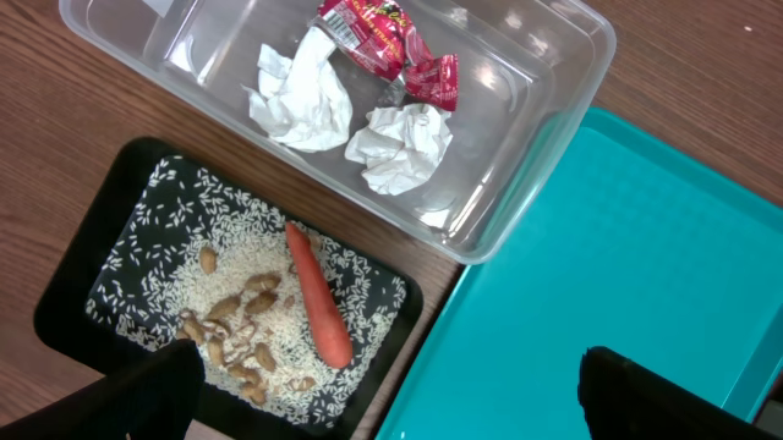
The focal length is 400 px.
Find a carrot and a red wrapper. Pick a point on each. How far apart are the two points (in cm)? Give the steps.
Carrot: at (330, 331), depth: about 32.8 cm
Red wrapper: at (368, 25), depth: about 31.7 cm
Offset across the image: about 25.1 cm
Depth offset = 32.8 - 31.7 = 1.1 cm
Total distance = sqrt(offset across the image^2 + depth offset^2) = sqrt(25.1^2 + 1.1^2) = 25.1 cm
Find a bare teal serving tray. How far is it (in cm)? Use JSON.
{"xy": [634, 269], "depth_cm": 36.8}
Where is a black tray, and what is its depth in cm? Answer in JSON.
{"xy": [82, 340], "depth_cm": 34.4}
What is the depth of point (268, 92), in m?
0.313
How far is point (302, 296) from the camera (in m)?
0.334
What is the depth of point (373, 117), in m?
0.309
